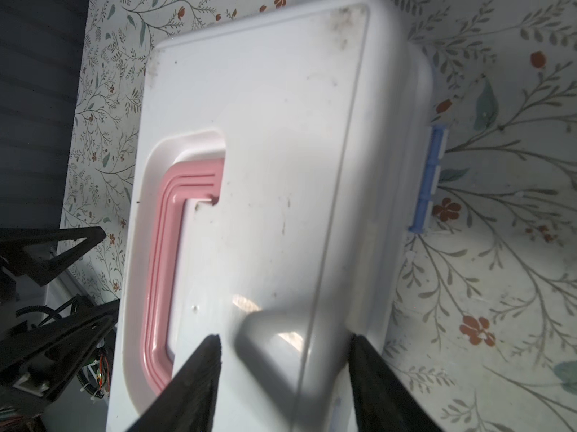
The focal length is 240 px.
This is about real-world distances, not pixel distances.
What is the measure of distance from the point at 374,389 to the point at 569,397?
0.506ft

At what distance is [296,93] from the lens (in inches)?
3.52

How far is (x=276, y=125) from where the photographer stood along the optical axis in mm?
95

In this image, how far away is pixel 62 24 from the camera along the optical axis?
1.605 feet

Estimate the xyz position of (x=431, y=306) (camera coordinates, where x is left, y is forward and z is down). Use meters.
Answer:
(-0.101, 0.174, 0.060)

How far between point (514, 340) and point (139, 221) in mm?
233

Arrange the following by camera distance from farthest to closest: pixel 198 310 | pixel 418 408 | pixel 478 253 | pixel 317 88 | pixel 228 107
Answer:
pixel 478 253 → pixel 198 310 → pixel 228 107 → pixel 317 88 → pixel 418 408

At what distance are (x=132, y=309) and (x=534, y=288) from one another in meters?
0.24

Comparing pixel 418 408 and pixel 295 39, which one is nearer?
pixel 418 408

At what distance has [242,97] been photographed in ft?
0.34

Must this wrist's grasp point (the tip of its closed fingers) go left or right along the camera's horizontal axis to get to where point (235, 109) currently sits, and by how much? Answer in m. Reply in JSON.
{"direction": "left", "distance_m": 0.021}

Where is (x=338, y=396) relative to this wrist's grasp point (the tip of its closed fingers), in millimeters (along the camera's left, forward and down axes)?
(-23, 9, 23)

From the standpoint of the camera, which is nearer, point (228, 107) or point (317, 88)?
point (317, 88)

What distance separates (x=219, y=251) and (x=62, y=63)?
0.68 meters

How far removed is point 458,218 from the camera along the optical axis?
0.17 m

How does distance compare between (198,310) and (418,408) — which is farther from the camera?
(198,310)

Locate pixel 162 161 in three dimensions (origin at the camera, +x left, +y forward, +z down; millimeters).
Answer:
(73, 140, -30)

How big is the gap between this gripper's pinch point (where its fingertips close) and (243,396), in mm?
40

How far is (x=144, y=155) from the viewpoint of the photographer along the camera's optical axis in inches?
5.32

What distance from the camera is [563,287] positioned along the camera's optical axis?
14.1 centimetres

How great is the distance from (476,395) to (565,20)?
0.22m

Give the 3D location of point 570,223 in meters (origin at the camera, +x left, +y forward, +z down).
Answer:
(-0.159, 0.139, 0.004)

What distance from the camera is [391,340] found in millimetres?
188

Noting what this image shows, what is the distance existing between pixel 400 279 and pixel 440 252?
0.03 metres

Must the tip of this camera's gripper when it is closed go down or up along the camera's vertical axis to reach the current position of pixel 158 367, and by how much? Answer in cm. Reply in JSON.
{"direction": "down", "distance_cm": 3.2}

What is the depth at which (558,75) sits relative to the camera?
14.1 centimetres

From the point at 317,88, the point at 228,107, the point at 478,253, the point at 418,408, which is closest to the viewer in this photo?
the point at 418,408
